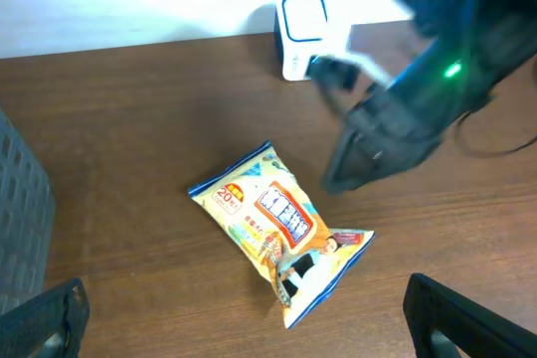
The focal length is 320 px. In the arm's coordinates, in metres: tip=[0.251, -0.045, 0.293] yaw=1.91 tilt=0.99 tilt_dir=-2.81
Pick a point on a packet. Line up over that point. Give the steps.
Packet: pixel (301, 254)
Spot straight below the gripper: (238, 350)
Offset right in the image ~ 0.067 m
Offset up in the image ~ 0.094 m
Image right, in the arm's axes = (cos(yaw), sin(yaw)) = (cos(1.91), sin(1.91)) = (-0.333, 0.943)
Image up, in the arm's axes = (-sin(yaw), cos(yaw)) = (-0.943, -0.333)
Move = offset right * image right + offset up * image up = 0.067 * (-0.333, 0.943) + 0.094 * (-0.943, -0.333) = (-0.111, 0.032) m
New position = tip + move = (0.251, -0.045) + (-0.111, 0.032) = (0.140, -0.013) m
Distance to move = sqrt((-0.111)**2 + 0.032**2) = 0.116 m
Lined up to begin with (within 0.02 m)? 0.116 >= 0.02, so no
